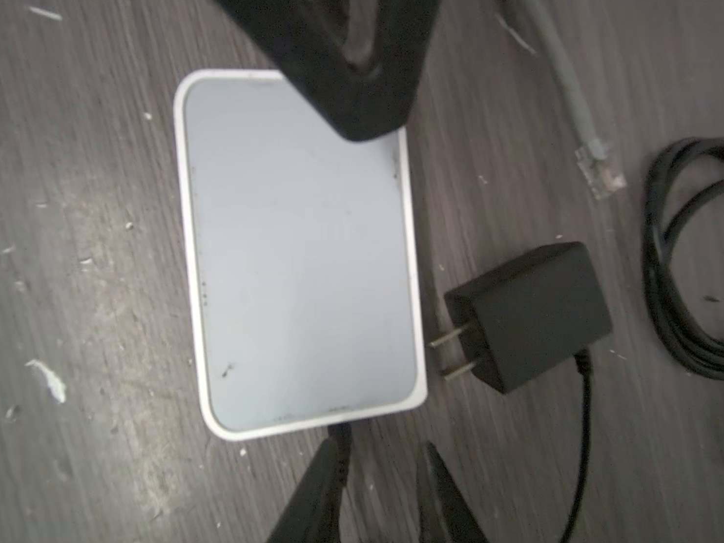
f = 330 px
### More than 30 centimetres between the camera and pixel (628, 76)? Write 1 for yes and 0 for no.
0

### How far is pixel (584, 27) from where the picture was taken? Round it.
approximately 14 centimetres

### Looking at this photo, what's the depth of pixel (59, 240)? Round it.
approximately 12 centimetres

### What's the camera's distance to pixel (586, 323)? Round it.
approximately 11 centimetres

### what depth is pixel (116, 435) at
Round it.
approximately 12 centimetres

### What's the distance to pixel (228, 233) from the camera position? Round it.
approximately 10 centimetres

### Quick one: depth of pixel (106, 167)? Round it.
approximately 12 centimetres

